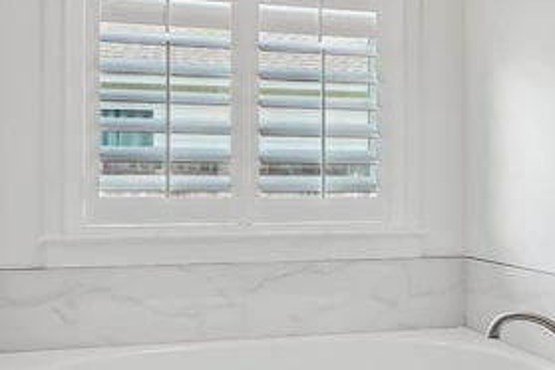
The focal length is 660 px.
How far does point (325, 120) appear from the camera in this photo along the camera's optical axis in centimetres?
213

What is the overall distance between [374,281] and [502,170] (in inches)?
21.0

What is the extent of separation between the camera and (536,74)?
6.23 ft

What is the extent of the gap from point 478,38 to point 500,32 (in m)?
0.12

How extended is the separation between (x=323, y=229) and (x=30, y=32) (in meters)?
1.07

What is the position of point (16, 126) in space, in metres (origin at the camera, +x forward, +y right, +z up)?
(1.93, -0.76, 0.17)

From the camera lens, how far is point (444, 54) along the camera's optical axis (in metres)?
2.26

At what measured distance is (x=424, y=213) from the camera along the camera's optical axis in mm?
2227

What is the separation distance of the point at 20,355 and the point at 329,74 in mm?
1258

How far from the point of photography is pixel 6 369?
1750mm

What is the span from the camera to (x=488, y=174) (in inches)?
84.1

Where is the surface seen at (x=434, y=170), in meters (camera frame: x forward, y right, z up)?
(2.25, 0.53, 0.05)

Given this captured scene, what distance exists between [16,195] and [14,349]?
445 millimetres

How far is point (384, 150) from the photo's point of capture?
2197 millimetres

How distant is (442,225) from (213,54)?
3.11ft

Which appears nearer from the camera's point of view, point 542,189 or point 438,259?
point 542,189

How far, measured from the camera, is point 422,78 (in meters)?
2.24

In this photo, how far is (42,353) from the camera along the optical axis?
1906 millimetres

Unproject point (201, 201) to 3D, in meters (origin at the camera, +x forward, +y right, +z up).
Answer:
(2.04, -0.23, -0.05)
